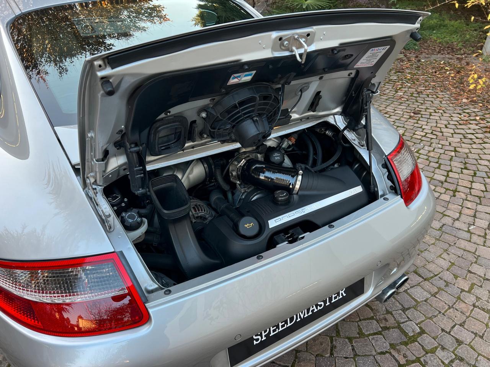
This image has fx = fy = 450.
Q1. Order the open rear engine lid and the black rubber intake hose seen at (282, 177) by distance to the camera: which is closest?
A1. open rear engine lid

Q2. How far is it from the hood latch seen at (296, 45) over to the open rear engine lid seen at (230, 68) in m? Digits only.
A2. 0.18

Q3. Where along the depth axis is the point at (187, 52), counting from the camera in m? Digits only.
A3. 1.06

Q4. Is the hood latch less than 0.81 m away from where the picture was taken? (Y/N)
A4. N

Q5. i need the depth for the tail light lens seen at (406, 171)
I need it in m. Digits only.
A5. 1.56

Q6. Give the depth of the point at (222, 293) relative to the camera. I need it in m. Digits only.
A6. 1.16

